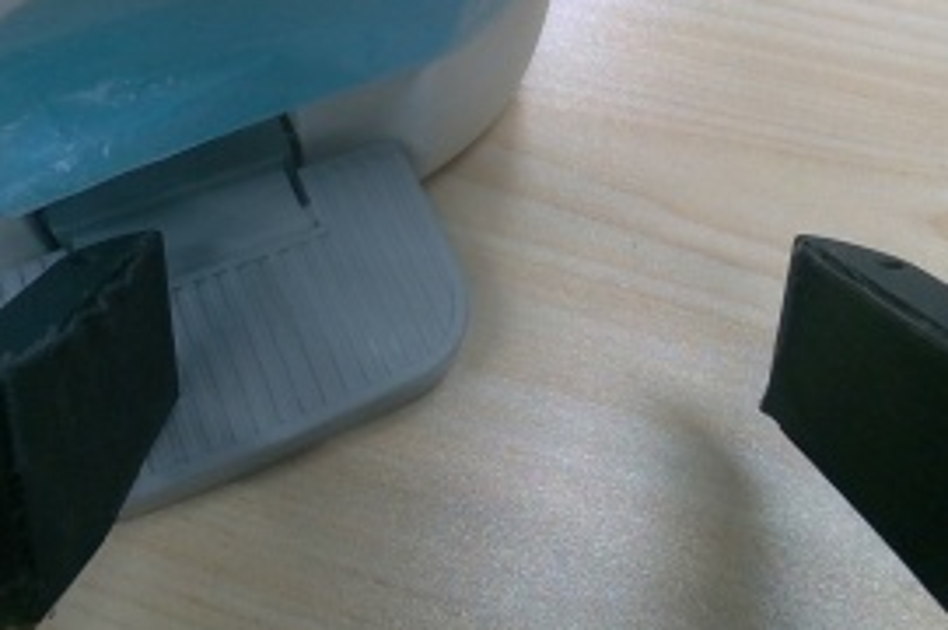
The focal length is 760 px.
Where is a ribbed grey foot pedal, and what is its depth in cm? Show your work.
Position in the image: (320, 316)
Endpoints: (221, 177), (309, 443)
Size in the image = sqrt((309 - 221)^2 + (443 - 177)^2) = 280 px
Real size: about 4.3 cm
Distance = focal length * real size / size in the image = 760 * 4.3 / 280 = 11.7 cm
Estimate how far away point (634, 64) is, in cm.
15.7
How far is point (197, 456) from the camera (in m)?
0.103
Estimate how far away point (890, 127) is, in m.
0.148
